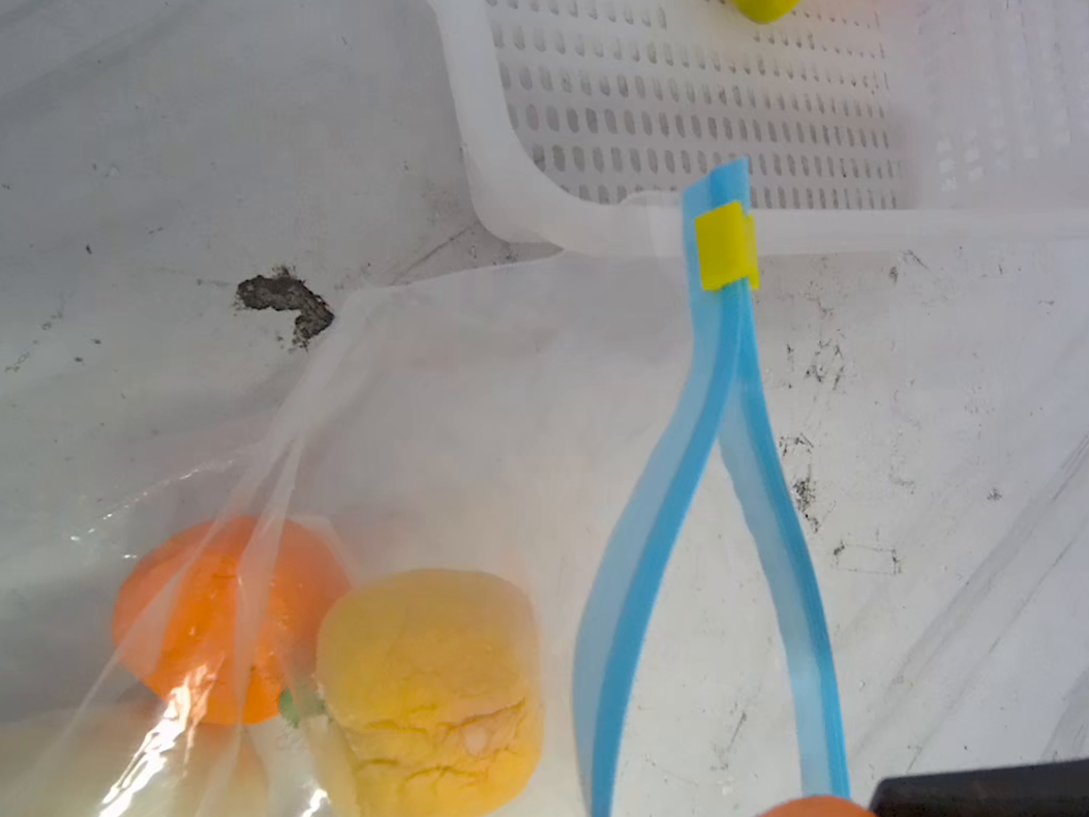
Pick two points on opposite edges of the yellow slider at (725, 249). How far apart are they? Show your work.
True span ≈ 1.4 cm
Opposite edges: (721, 206), (730, 284)
Apparent span = sqrt((730 - 721)^2 + (284 - 206)^2) = 79 px
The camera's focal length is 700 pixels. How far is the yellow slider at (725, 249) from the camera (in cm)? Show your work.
Depth = focal length * true span / apparent span = 700 * 1.4 / 79 = 12.4 cm
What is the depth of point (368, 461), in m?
0.264
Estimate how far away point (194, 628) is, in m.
0.193
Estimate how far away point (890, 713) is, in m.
0.384
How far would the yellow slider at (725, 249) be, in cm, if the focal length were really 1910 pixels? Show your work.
Depth = focal length * true span / apparent span = 1910 * 1.4 / 79 = 33.8 cm
